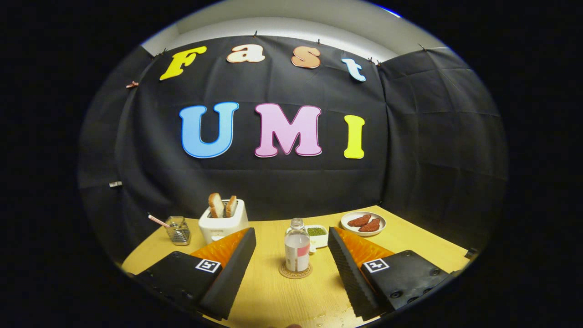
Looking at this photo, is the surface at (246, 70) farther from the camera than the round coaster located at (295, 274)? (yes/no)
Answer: yes
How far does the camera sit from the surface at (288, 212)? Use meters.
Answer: Around 0.754 m.
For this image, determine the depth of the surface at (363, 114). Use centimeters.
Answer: Depth: 86.2 cm.
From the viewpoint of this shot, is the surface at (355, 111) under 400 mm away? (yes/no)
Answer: no
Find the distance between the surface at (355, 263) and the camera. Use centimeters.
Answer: I'd say 7.5 cm.
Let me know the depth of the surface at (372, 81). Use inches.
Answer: The surface at (372, 81) sits about 35.2 in away.
